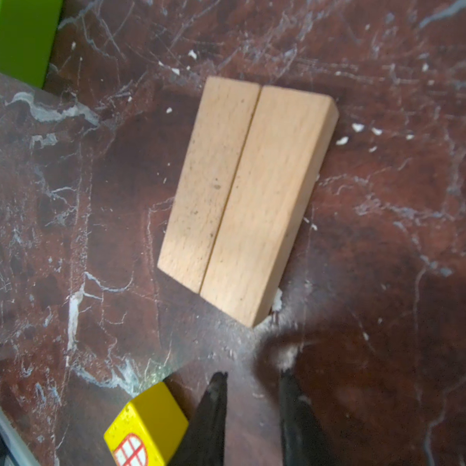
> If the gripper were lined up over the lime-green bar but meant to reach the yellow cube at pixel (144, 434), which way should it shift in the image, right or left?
right
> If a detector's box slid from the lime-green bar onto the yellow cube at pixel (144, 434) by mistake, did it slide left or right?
right
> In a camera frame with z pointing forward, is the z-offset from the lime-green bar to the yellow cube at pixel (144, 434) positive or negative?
negative
